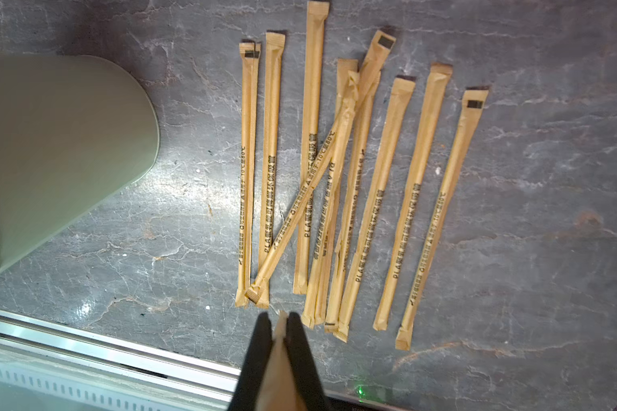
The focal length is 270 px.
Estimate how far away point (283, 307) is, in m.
0.29
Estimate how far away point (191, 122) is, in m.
0.23
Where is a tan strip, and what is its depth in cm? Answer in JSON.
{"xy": [475, 97], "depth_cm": 19.9}
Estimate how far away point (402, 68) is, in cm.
20.0
